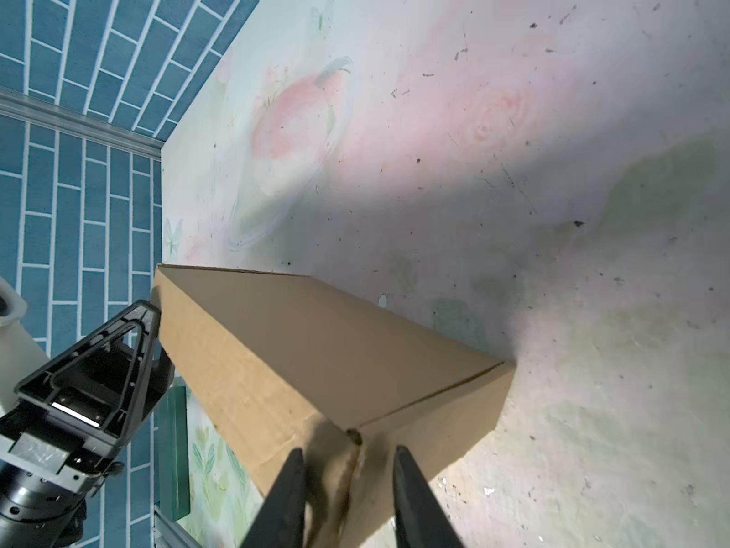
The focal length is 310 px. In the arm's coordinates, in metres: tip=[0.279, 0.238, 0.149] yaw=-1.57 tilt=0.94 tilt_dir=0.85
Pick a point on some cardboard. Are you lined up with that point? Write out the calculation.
Cardboard: pixel (300, 366)
Where the gripper would land if lowered straight down: (343, 463)
Offset right in the image ≈ -0.027 m
Offset up in the image ≈ 0.024 m
Image right, in the arm's axes = (cos(yaw), sin(yaw)) = (cos(-1.57), sin(-1.57)) = (0.001, -1.000)
Image up, in the arm's axes = (-sin(yaw), cos(yaw)) = (1.000, 0.001)
Move = offset right × image right + offset up × image up = -0.027 × (0.001, -1.000) + 0.024 × (1.000, 0.001) = (0.024, 0.027) m
Goal = tip + move = (0.279, 0.238) + (0.024, 0.027) = (0.303, 0.265) m
Distance to move = √(0.024² + 0.027²) = 0.036 m
Lined up (within 0.02 m)? 0.036 ≥ 0.02, so no
